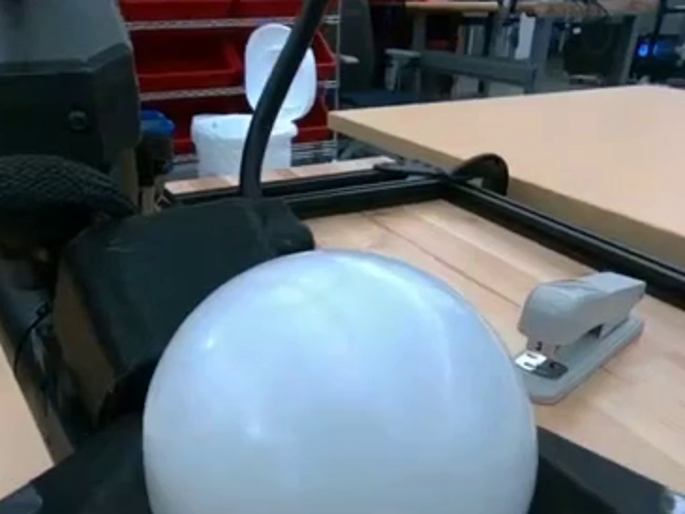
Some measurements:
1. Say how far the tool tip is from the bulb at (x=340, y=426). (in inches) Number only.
1.5
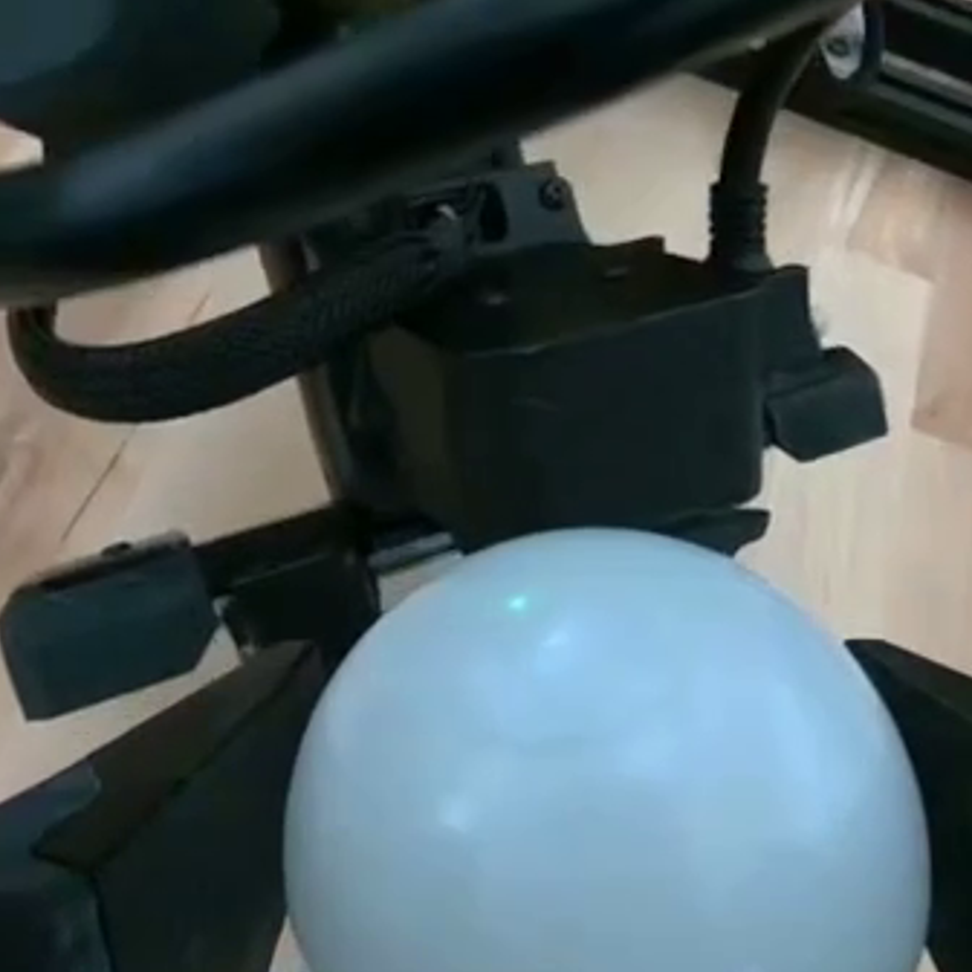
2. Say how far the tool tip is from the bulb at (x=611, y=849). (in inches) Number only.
1.1
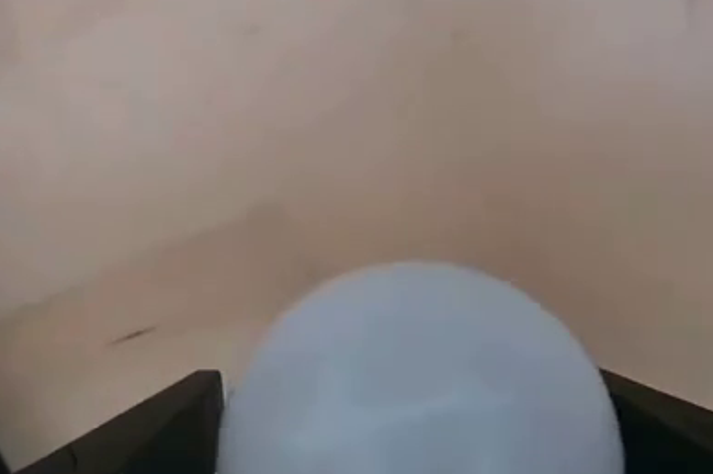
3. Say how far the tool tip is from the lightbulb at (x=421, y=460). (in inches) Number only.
1.4
